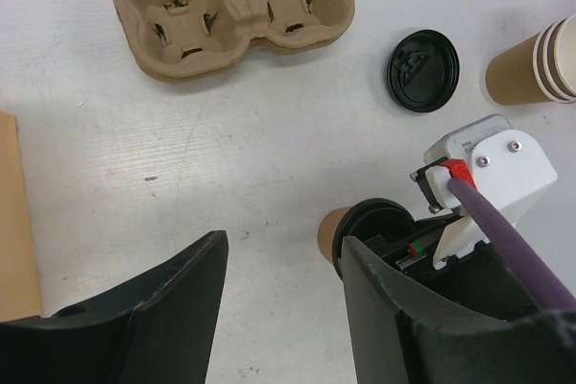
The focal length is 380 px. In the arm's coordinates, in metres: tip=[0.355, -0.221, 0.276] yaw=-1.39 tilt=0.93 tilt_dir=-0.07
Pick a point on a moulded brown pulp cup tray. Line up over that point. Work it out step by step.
Moulded brown pulp cup tray: at (192, 18)
Going straight down, the gripper lands at: (216, 213)
Gap right in the image ≈ -0.029 m
Gap up in the image ≈ 0.187 m
Image right, in the arm's axes = (cos(yaw), sin(yaw)) = (cos(-1.39), sin(-1.39)) = (0.180, -0.984)
Image up, in the arm's axes = (-sin(yaw), cos(yaw)) = (0.984, 0.180)
Move = gap right × image right + gap up × image up = -0.029 × (0.180, -0.984) + 0.187 × (0.984, 0.180) = (0.179, 0.062) m
Goal = tip + move = (0.355, -0.221) + (0.179, 0.062) = (0.534, -0.159) m
Distance to move = √(0.179² + 0.062²) = 0.189 m
Lined up before moving (within 0.02 m)? 0.189 ≥ 0.02, so no
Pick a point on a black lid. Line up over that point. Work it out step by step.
Black lid: at (424, 63)
Going straight down, the gripper lands at: (216, 213)
Gap right in the image ≈ 0.236 m
Gap up in the image ≈ 0.178 m
Image right, in the arm's axes = (cos(yaw), sin(yaw)) = (cos(-1.39), sin(-1.39)) = (0.180, -0.984)
Image up, in the arm's axes = (-sin(yaw), cos(yaw)) = (0.984, 0.180)
Move = gap right × image right + gap up × image up = 0.236 × (0.180, -0.984) + 0.178 × (0.984, 0.180) = (0.218, -0.200) m
Goal = tip + move = (0.355, -0.221) + (0.218, -0.200) = (0.573, -0.421) m
Distance to move = √(0.218² + (-0.200)²) = 0.296 m
Lined up before moving (within 0.02 m)? 0.296 ≥ 0.02, so no
